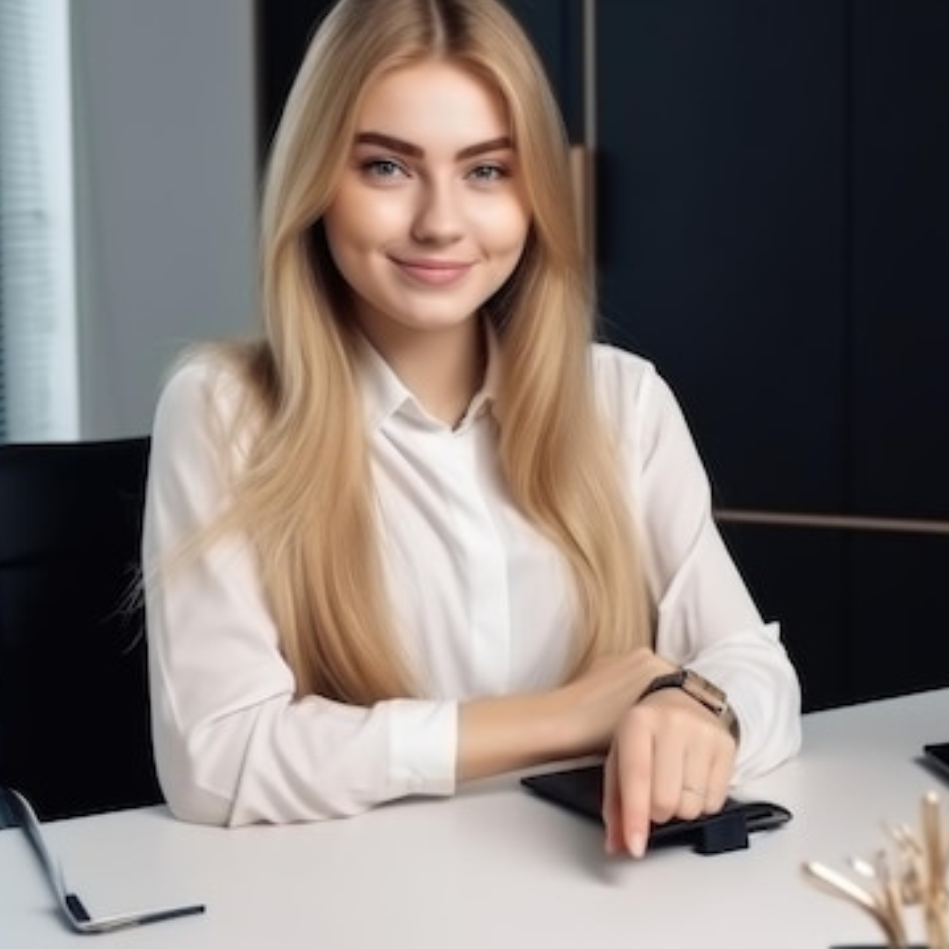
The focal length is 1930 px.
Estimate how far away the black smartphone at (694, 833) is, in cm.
135.1
